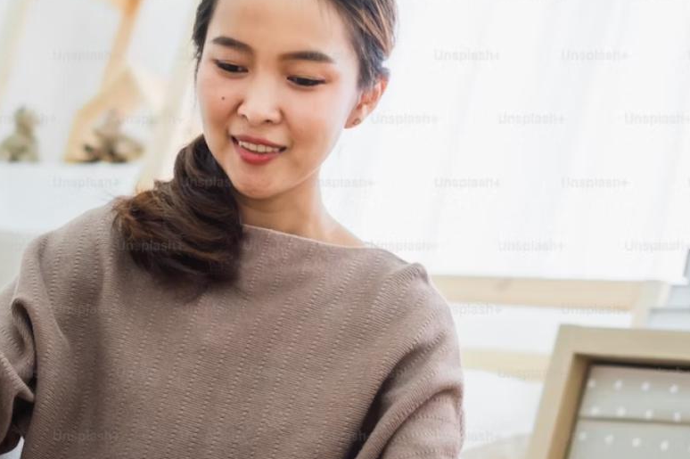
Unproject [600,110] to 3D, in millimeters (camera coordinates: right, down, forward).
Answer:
(457, -214, 2311)

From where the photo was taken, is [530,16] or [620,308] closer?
[620,308]

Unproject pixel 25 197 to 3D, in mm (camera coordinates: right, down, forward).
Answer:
(-637, -63, 2613)

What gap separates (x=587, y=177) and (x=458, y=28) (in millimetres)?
484

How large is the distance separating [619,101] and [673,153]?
0.58ft

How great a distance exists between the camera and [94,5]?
3047mm

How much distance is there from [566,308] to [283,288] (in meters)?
1.28

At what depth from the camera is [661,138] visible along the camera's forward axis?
220cm

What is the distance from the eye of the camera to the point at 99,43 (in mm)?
3048

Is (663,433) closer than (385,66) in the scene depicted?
No

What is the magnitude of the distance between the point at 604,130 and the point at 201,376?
150 cm

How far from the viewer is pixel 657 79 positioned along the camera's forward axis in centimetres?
224

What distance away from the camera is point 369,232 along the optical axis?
8.54ft

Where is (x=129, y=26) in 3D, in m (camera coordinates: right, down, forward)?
(-0.49, -0.46, 3.00)

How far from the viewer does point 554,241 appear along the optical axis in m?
2.30

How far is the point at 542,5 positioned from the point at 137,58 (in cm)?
101

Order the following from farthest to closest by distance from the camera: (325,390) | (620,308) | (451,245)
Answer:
(451,245) → (620,308) → (325,390)

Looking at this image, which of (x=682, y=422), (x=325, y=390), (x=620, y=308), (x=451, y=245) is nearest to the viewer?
(x=325, y=390)

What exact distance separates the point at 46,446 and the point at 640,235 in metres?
1.45

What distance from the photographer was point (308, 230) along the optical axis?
103 cm

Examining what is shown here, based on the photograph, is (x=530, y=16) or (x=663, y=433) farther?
(x=530, y=16)

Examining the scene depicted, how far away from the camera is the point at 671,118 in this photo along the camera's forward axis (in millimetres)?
2187

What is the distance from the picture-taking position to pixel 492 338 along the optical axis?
7.64 feet
